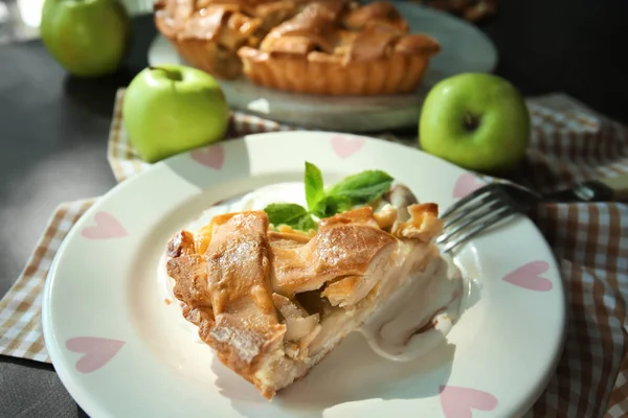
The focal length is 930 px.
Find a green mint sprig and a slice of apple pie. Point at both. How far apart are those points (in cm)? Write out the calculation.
Green mint sprig: at (329, 198), depth ≈ 47.8 cm
Slice of apple pie: at (295, 281), depth ≈ 41.3 cm
Offset in the image plane ≈ 4.1 cm
Depth offset = 47.8 - 41.3 = 6.5 cm
Total distance = √(offset in the image plane² + depth offset²) = √(4.1² + 6.5²) = 7.7 cm
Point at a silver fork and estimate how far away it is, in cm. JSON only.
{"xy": [484, 212], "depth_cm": 49.0}
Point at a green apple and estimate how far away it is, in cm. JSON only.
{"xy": [475, 122], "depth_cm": 55.9}
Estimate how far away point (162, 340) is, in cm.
42.6
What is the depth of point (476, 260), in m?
0.471
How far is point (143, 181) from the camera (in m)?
0.504
